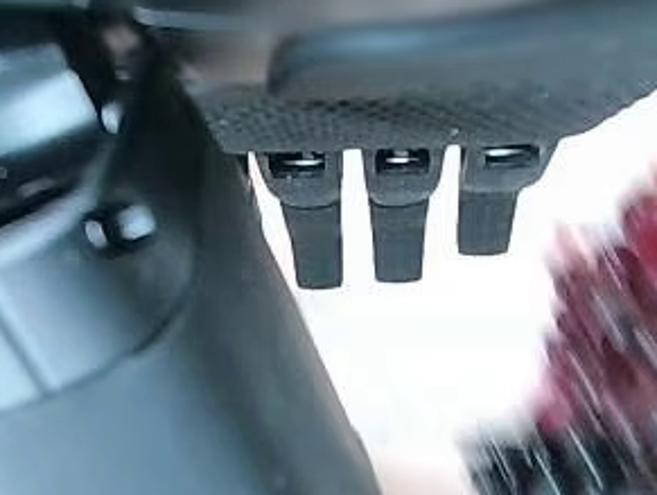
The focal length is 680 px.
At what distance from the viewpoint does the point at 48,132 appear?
0.054 m

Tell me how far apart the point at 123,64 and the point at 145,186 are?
0.010 meters

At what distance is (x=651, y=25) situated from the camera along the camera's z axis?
0.060 m

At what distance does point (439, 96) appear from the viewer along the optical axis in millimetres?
71

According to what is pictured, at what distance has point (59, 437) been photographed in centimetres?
5.5

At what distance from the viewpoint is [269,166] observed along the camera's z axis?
11.8 cm

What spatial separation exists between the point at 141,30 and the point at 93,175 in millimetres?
12

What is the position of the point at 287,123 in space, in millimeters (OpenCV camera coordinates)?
(-5, -14, 80)

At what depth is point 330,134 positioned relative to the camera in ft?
0.282

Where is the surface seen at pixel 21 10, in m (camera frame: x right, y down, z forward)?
(-0.022, -0.017, 0.053)

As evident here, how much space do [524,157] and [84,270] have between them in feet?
0.254

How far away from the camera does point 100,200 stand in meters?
0.052

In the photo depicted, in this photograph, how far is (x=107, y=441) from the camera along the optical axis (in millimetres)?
56

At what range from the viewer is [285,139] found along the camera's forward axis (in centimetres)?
8.6

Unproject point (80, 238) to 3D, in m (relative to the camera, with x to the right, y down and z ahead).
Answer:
(-0.019, -0.001, 0.051)

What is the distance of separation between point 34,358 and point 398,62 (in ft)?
0.127
